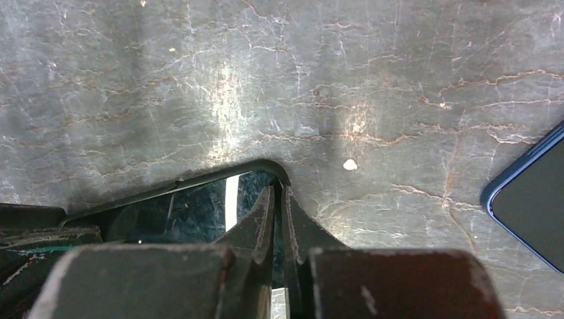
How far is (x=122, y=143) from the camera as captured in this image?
16.7 centimetres

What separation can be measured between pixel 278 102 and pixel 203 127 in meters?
0.044

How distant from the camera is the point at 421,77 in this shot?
141 mm

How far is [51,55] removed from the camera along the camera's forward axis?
15.7 centimetres

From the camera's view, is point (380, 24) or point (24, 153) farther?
point (24, 153)

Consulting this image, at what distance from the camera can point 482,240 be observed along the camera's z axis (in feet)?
0.527

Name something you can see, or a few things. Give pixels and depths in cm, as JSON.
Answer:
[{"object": "blue-edged phone", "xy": [533, 207], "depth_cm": 14.6}, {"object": "phone case", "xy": [266, 164], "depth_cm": 16.0}]

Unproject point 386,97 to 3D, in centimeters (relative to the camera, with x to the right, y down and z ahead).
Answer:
(5.3, -3.2, 14.5)

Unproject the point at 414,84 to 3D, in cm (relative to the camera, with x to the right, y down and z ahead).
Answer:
(6.6, -3.8, 14.2)

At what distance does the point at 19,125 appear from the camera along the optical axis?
0.563 ft

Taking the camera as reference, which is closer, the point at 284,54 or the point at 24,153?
the point at 284,54

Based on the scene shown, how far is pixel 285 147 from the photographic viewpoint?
0.158 meters

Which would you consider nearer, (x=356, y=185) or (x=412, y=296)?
(x=412, y=296)

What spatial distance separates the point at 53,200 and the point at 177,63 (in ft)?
0.411

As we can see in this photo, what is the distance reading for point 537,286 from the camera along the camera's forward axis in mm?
165

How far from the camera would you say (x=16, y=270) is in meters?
0.133

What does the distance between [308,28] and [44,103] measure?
0.157 metres

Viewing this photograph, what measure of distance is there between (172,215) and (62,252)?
0.189ft
